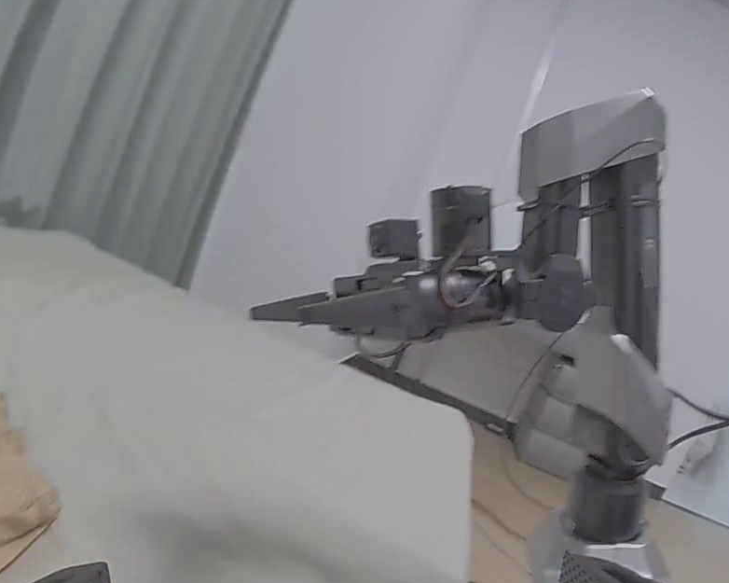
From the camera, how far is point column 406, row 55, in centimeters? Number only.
211.3

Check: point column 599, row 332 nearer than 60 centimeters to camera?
yes

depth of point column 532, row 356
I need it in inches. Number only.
105.2

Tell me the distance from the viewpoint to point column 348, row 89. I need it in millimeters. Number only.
2156

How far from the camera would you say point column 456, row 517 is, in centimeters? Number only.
68.4

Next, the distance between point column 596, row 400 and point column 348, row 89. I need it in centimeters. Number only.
204.4

